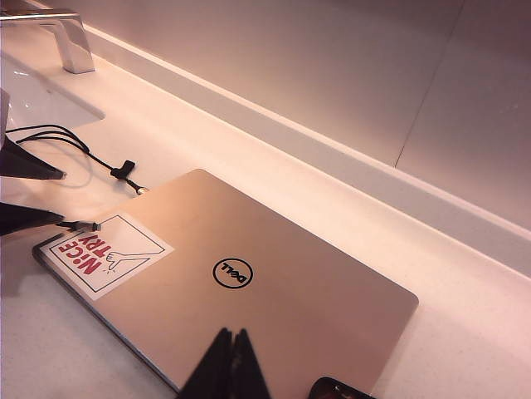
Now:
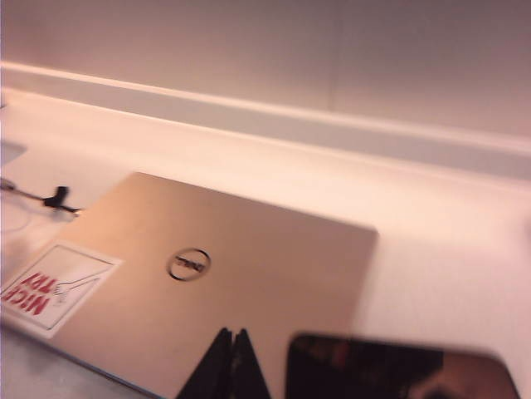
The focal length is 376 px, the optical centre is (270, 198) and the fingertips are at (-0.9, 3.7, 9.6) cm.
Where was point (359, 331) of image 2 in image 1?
[378, 395]
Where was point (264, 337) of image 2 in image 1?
[287, 371]
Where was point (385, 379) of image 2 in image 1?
out of view
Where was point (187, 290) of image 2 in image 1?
[226, 297]
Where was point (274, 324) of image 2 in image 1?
[299, 360]
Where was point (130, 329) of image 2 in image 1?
[168, 316]
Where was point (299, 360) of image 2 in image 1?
out of view
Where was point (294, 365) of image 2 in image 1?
out of view
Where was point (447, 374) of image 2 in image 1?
out of view
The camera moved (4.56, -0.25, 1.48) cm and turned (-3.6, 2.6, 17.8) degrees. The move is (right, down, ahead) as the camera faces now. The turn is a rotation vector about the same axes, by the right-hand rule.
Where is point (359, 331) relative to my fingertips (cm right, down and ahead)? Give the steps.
Same point in image 1: (378, 395)
Lens distortion: small
With the camera's turn undone = (378, 395) rotated by (3.6, -2.6, -17.8) degrees = (406, 326)
Parallax in x = 406 - 359 = 47 px
Pixels from centre = 406 - 270 = 136 px
Depth = (focal length · move right - pixels from centre · move ahead) / parallax = (376 · 4.56 - 136 · 1.48) / 47 = (1714.56 - 201.28) / 47 = 1513.28 / 47 = 32.2 cm
Right of the camera = (x - centre x) · depth / focal length = (359 - 270) · 32.2 / 376 = 7.6 cm
Down from the camera = (y - centre y) · depth / focal length = (331 - 198) · 32.2 / 376 = 11.4 cm
From the fingertips = (right, down, depth) - fingertips = (7.6, 11.4, 32.2) - (-0.9, 3.7, 9.6) = (8.5, 7.7, 22.6) cm
Between the fingers? no
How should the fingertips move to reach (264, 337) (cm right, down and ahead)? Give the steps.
Same point in image 1: (287, 371)
Lens distortion: small
With the camera's turn undone = (287, 371) rotated by (3.6, -2.6, -17.8) degrees = (317, 333)
Parallax in x = 317 - 264 = 53 px
Pixels from centre = 317 - 270 = 47 px
Depth = (focal length · move right - pixels from centre · move ahead) / parallax = (376 · 4.56 - 47 · 1.48) / 53 = (1714.56 - 69.56) / 53 = 1645 / 53 = 31.0 cm
Right of the camera = (x - centre x) · depth / focal length = (264 - 270) · 31.0 / 376 = -0.5 cm
Down from the camera = (y - centre y) · depth / focal length = (337 - 198) · 31.0 / 376 = 11.5 cm
From the fingertips = (right, down, depth) - fingertips = (-0.5, 11.5, 31.0) - (-0.9, 3.7, 9.6) = (0.4, 7.8, 21.4) cm
Between the fingers? no
